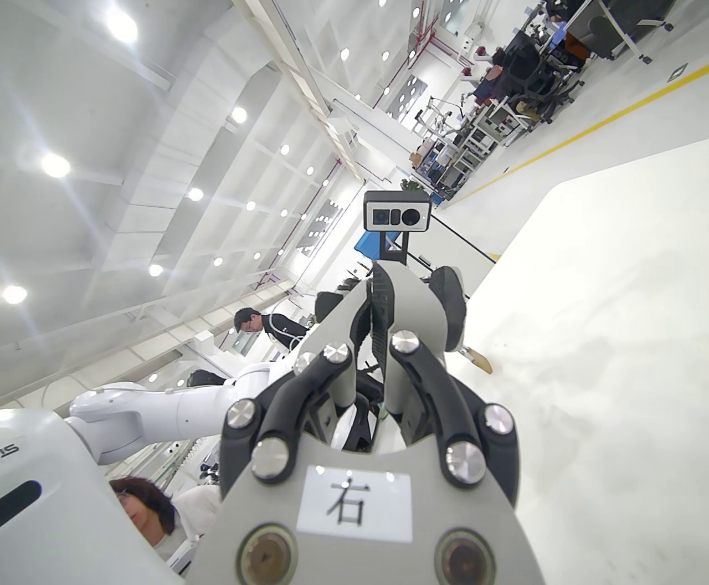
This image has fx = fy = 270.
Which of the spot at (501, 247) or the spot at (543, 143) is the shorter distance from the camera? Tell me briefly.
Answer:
The spot at (501, 247), it seems.
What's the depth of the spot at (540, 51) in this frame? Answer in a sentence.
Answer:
The spot at (540, 51) sits about 3.40m away.
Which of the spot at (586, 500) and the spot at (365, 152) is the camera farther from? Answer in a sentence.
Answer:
The spot at (365, 152) is further away.
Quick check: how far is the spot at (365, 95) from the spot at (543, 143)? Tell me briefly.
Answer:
Looks like 3.90m.
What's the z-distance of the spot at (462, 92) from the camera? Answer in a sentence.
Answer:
That's 5.48m.
